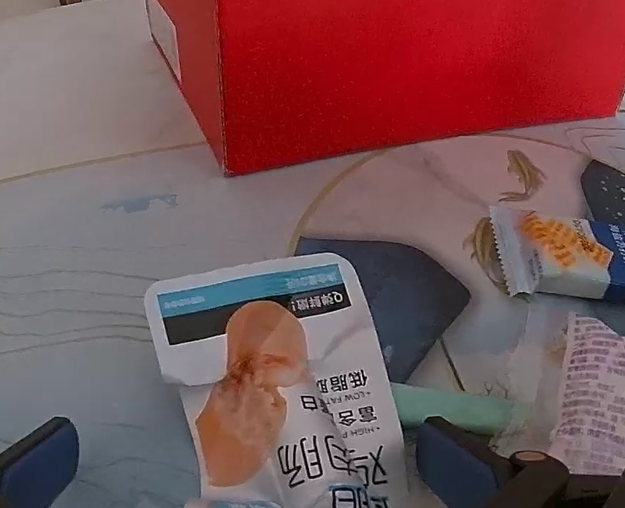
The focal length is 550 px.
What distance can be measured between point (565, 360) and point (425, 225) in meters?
0.107

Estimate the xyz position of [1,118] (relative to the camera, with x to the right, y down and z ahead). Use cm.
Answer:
(-19.4, -9.0, 29.9)

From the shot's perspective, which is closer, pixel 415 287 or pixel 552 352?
pixel 552 352

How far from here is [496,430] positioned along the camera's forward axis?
16.3 centimetres

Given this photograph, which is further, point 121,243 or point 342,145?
point 342,145

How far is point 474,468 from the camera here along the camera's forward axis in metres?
0.108

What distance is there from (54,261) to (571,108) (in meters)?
0.309

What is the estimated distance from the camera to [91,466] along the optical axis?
14.7 centimetres

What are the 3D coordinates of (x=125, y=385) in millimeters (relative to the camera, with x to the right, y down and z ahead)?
(-61, 43, 169)

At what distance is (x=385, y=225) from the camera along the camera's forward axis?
0.770 feet

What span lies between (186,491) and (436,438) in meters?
0.073

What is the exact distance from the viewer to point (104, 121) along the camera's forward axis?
0.292 metres

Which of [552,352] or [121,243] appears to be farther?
[121,243]

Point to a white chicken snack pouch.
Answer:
(275, 413)

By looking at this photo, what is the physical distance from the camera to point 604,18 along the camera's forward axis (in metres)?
0.268

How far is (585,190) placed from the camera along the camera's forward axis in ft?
0.880

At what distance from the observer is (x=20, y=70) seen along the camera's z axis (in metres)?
0.353

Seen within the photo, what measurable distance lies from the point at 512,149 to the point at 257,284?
0.187m
